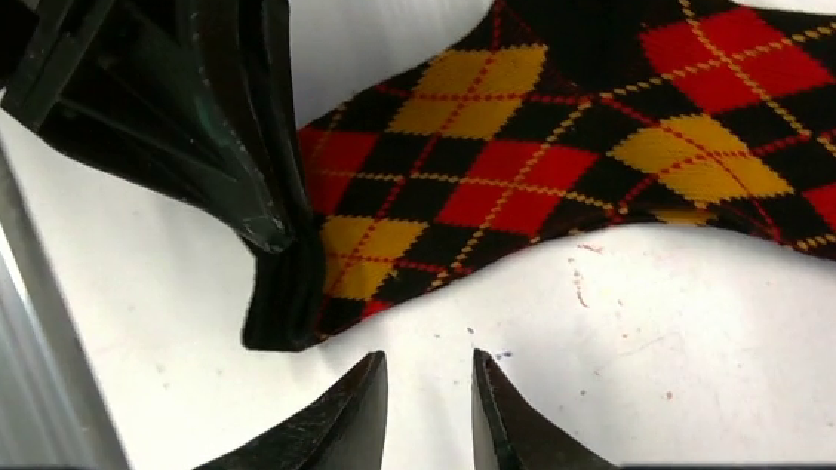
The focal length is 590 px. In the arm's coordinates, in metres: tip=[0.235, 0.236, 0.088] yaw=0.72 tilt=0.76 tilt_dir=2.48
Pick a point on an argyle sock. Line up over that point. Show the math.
Argyle sock: at (615, 94)
Spot straight below the gripper: (472, 317)
Offset right in the picture ≈ 0.051 m
Offset up in the picture ≈ 0.081 m
Picture right, in the arm's axes = (cos(yaw), sin(yaw)) = (cos(0.72), sin(0.72)) = (0.752, 0.659)
Picture up, in the arm's axes = (-sin(yaw), cos(yaw)) = (-0.659, 0.752)
Move = offset right * picture right + offset up * picture up = 0.051 * (0.752, 0.659) + 0.081 * (-0.659, 0.752) = (-0.015, 0.095) m
Target = tip + move = (0.235, 0.236) + (-0.015, 0.095) = (0.220, 0.331) m
Length of the move = sqrt((-0.015)^2 + 0.095^2) = 0.096 m
Lined up to begin with (within 0.02 m)? 0.096 >= 0.02, so no
